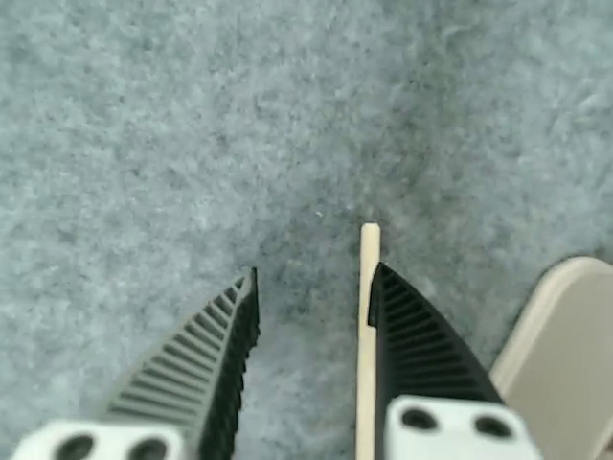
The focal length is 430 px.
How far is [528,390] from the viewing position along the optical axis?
140 mm

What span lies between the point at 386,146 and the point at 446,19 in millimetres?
46

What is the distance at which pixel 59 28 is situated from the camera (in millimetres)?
127

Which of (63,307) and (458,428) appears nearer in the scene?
(458,428)

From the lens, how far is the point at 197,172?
0.442 feet

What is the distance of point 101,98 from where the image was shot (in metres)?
0.130

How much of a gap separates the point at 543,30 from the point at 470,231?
72 millimetres

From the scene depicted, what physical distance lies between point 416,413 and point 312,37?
0.369ft

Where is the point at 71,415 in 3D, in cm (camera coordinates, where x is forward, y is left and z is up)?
(13.3, 7.2, -5.6)

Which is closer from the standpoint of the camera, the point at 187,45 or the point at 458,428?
the point at 458,428

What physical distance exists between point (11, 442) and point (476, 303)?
156 millimetres

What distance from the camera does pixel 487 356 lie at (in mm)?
152

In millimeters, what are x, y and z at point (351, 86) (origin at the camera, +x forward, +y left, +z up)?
(140, -15, 47)

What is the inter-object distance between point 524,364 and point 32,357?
158 mm

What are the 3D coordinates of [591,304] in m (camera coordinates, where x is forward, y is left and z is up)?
(0.135, -0.089, -0.022)

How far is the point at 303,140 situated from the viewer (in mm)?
139

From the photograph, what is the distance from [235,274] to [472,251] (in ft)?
0.265

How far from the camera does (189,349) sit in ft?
0.316

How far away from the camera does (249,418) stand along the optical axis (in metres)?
0.141

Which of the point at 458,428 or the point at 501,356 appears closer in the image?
the point at 458,428

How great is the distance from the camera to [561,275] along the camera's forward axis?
149 mm
